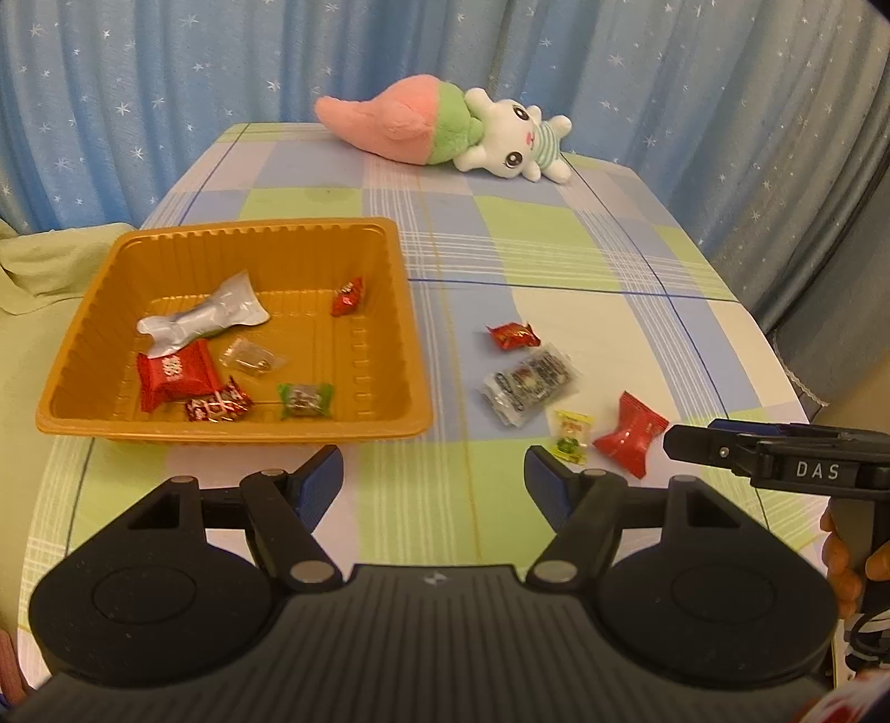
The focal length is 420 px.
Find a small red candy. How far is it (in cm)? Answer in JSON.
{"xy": [512, 335], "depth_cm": 36.1}
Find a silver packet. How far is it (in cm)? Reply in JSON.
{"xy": [206, 320], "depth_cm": 30.6}
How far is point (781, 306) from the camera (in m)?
1.071
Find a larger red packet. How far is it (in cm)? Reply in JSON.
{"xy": [632, 432], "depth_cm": 29.8}
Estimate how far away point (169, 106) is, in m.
0.607
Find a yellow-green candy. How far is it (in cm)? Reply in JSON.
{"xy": [572, 434], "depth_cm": 31.2}
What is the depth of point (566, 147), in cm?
76.9
